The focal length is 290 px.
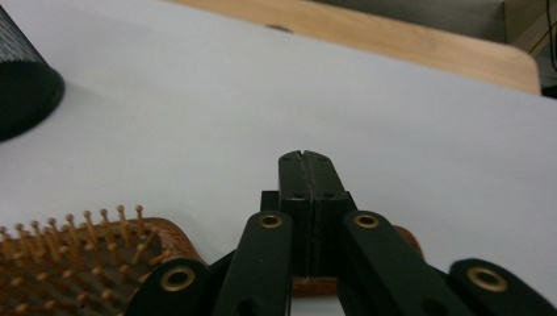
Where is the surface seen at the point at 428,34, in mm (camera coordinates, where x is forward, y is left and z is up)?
(292, -155, 126)

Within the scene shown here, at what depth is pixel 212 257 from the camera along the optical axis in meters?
0.15

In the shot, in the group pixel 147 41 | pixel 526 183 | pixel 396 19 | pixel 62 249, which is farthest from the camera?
pixel 396 19

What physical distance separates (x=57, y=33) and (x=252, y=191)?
242 millimetres

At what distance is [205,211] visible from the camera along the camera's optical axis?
16.6cm

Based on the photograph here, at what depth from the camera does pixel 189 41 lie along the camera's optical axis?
253mm

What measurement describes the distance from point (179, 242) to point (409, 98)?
189 mm

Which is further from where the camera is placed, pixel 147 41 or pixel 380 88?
pixel 147 41

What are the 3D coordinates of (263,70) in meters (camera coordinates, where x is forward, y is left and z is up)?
(0.233, 0.012, 0.071)

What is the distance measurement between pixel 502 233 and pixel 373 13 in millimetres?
1464

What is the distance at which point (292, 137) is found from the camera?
196 millimetres

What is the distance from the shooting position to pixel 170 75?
229mm

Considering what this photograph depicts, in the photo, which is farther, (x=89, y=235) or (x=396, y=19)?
(x=396, y=19)

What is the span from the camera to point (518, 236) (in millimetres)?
159

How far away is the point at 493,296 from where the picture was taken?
0.169ft

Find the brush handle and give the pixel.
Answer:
(407, 240)

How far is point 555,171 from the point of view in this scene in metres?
0.18

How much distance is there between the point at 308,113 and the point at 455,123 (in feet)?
0.35
